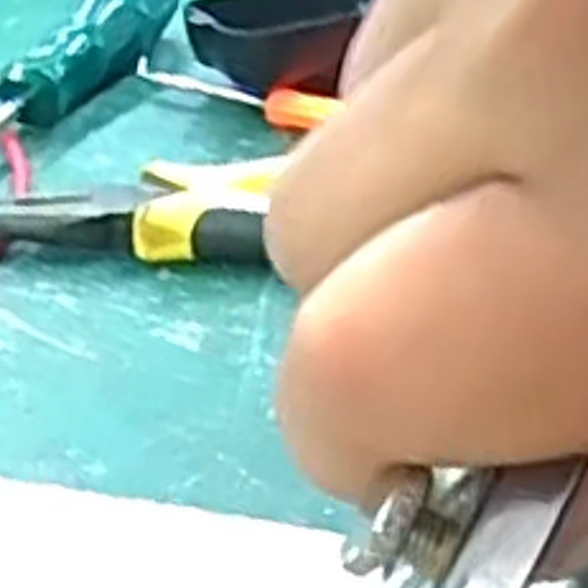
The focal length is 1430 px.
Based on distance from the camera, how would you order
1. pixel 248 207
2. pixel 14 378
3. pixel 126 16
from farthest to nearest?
pixel 126 16, pixel 248 207, pixel 14 378

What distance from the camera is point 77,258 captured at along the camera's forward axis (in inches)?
14.13

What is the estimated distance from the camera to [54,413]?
0.30m

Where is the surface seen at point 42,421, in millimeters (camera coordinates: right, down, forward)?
(-54, 27, 301)

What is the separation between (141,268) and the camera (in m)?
0.35

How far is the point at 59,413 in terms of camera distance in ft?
1.00

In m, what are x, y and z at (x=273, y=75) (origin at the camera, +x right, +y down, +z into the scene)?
(-0.006, -0.062, 0.415)

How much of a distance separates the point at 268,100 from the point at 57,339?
119 millimetres

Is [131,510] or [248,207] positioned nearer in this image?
[131,510]

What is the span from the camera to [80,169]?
404 millimetres

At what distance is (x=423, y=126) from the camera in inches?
5.32

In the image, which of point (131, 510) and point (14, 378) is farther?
point (14, 378)

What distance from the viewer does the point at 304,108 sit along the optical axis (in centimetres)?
41.4

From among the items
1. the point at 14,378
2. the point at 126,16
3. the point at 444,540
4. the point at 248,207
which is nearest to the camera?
the point at 444,540

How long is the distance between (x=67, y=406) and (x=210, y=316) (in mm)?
46

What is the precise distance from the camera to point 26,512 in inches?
8.99

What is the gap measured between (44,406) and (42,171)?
0.12m

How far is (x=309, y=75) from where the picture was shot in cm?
41.5

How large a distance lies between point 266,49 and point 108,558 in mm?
221

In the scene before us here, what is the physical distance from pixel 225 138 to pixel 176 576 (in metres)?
0.22

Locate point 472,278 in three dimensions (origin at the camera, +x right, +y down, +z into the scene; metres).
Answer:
(0.015, -0.001, 0.122)

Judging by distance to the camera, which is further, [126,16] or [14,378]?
[126,16]
